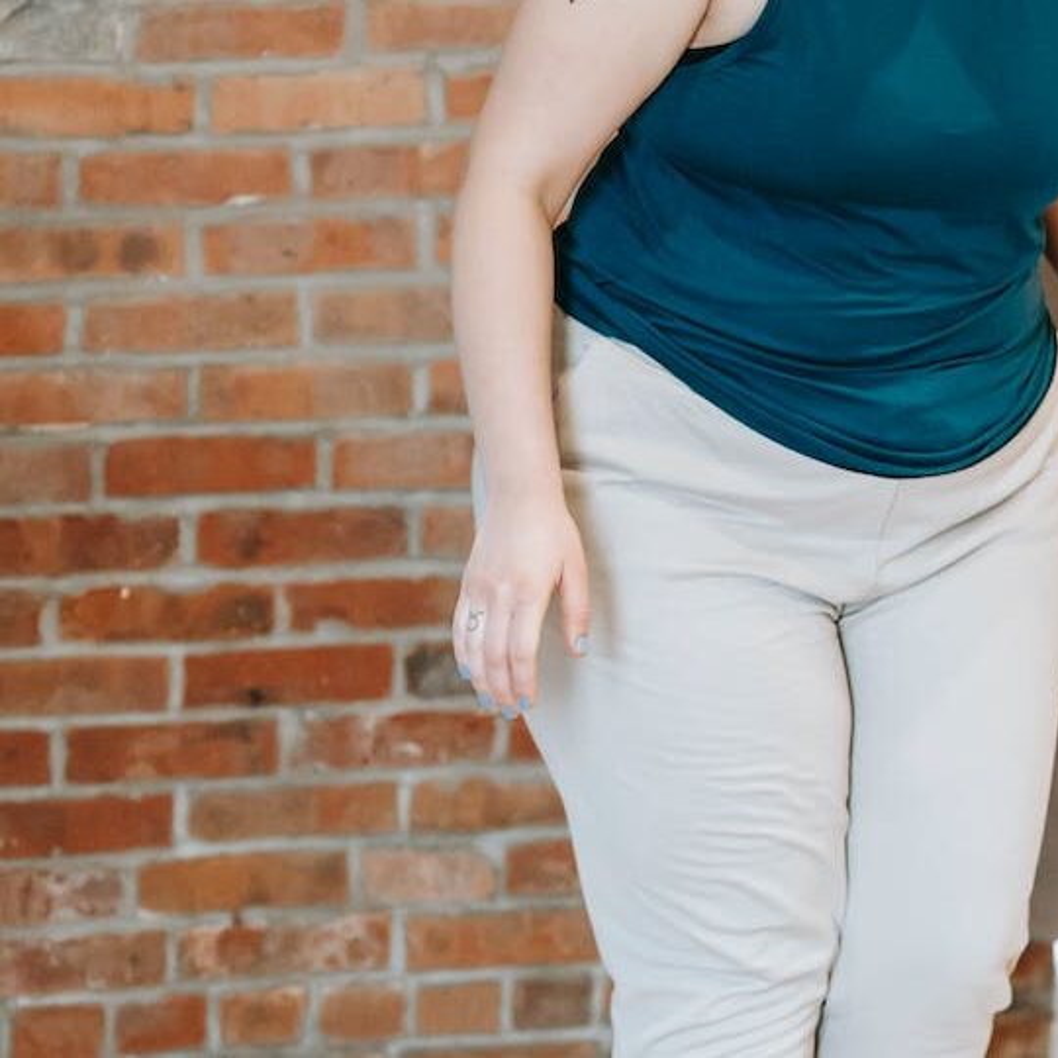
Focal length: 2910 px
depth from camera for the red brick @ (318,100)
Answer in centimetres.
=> About 275.3 centimetres from the camera.
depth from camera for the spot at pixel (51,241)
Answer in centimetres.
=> About 274.0 centimetres from the camera.
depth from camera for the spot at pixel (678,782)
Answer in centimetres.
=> About 218.3 centimetres from the camera.
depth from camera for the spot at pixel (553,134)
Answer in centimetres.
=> About 209.7 centimetres from the camera.
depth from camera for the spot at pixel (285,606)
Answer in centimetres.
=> About 283.7 centimetres from the camera.
